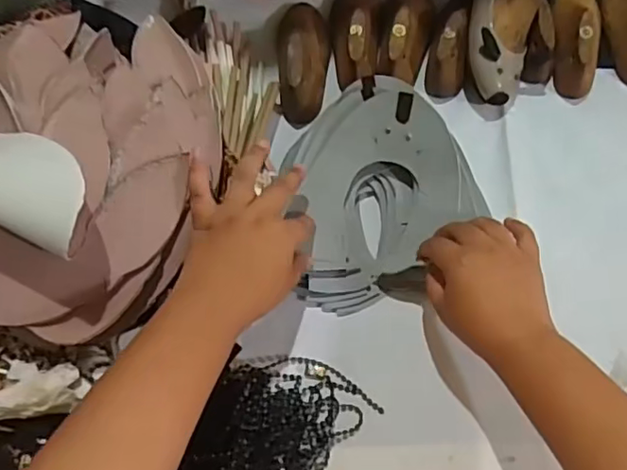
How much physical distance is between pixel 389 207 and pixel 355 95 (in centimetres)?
10.4

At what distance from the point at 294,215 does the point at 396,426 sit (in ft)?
0.626

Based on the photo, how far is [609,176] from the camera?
52.7 centimetres

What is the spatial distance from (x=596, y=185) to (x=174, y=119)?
379 mm

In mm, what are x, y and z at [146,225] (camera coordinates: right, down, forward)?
(-118, -6, 431)

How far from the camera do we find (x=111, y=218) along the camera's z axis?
42.7cm

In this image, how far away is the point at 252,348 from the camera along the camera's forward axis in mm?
482

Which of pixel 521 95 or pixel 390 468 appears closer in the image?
pixel 390 468

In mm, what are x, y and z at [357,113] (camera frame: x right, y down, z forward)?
(39, -105, 503)

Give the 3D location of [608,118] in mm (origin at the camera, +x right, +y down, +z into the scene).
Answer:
(293, -116, 552)

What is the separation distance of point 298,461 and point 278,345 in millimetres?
93

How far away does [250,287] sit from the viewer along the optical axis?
0.381 m

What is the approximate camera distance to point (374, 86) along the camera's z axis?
0.511 metres

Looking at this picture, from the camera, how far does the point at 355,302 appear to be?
19.36 inches

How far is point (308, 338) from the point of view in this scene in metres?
0.484

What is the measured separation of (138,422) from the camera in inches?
12.02

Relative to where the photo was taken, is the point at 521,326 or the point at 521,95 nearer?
the point at 521,326

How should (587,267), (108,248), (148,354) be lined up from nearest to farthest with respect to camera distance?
(148,354) → (108,248) → (587,267)

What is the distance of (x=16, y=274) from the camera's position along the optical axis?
429 millimetres

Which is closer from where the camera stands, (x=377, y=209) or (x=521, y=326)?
(x=521, y=326)

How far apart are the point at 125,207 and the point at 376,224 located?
210 mm

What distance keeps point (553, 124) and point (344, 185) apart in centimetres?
22.4

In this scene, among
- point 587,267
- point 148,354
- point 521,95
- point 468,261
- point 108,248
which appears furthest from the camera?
point 521,95
